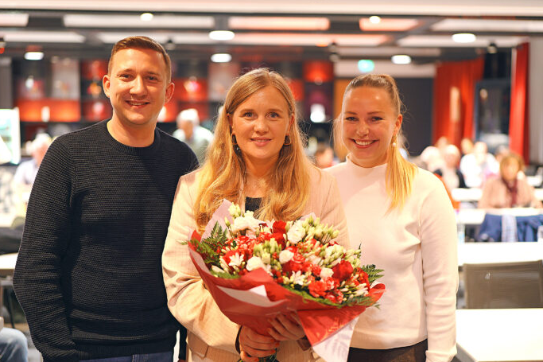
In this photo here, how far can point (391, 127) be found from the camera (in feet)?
7.24

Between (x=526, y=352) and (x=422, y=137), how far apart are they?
15343mm

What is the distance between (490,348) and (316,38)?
970 cm

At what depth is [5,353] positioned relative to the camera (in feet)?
9.24

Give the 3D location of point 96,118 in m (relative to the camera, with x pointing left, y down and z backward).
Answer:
(4.03, -1.45, -13.16)

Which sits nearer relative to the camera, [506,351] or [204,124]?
[506,351]

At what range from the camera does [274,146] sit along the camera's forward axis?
72.9 inches

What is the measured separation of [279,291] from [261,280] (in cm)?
5

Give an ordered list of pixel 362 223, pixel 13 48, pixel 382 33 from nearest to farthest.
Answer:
pixel 362 223
pixel 382 33
pixel 13 48

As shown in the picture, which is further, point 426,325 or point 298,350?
point 426,325

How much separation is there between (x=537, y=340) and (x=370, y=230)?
1.08 meters

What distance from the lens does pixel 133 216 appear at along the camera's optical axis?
6.18ft

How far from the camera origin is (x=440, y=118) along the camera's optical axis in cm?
1622

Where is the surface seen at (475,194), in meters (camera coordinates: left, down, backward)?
(-3.02, 0.20, -8.46)

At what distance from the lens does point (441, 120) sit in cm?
1614

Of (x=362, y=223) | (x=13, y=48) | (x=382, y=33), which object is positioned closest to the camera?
(x=362, y=223)

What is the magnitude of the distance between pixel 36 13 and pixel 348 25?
4431 millimetres

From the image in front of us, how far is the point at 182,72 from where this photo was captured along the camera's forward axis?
44.3 ft

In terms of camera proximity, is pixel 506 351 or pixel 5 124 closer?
pixel 506 351

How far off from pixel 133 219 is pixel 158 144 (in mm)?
306

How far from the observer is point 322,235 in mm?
1631

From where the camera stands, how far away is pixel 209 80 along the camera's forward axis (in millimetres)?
13593

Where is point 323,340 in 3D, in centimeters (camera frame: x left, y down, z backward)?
(-14, 42, -149)
